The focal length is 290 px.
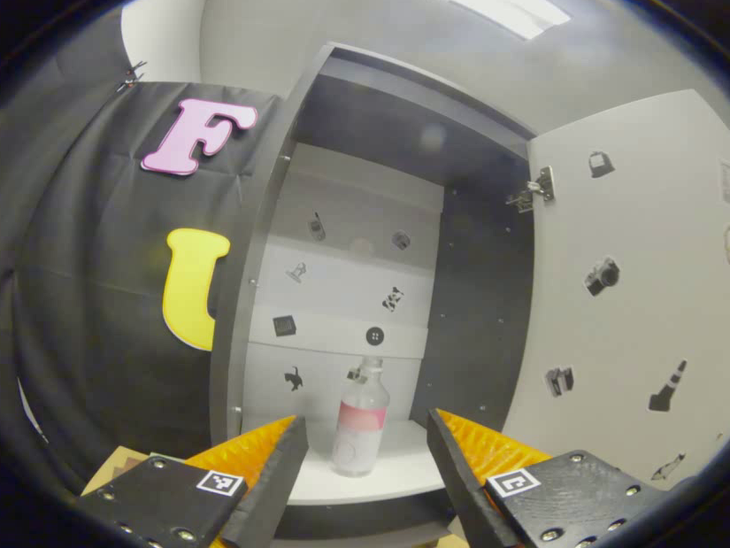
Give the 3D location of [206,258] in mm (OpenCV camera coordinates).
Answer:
(-388, -45, 614)

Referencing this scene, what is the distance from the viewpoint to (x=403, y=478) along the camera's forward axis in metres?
0.310

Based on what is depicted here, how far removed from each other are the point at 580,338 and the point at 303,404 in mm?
493

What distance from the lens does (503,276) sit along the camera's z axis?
0.425 m

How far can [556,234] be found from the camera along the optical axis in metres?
0.328

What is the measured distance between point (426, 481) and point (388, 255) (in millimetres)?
492

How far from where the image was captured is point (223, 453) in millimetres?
88

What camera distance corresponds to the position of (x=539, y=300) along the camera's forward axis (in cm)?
33.8

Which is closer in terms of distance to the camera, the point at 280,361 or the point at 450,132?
the point at 450,132

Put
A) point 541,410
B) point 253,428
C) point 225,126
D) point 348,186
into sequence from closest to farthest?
point 541,410, point 253,428, point 348,186, point 225,126

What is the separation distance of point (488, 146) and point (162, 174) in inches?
31.67

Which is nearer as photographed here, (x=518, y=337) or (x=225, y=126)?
(x=518, y=337)

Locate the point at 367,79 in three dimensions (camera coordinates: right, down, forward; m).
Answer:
(0.003, -0.274, 0.271)

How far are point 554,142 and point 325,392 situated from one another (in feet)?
2.172

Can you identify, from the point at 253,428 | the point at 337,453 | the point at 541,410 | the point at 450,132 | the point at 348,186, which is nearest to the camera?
the point at 541,410

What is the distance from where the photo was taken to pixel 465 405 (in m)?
0.421

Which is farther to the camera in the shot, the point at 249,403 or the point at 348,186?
the point at 348,186

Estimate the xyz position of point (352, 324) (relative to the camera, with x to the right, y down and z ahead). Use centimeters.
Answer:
(-2.4, 11.3, 54.7)

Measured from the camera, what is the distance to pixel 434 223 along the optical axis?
0.649 meters

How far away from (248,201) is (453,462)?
0.232m

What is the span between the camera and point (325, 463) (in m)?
0.337

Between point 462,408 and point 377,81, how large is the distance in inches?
23.07

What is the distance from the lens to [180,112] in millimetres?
630
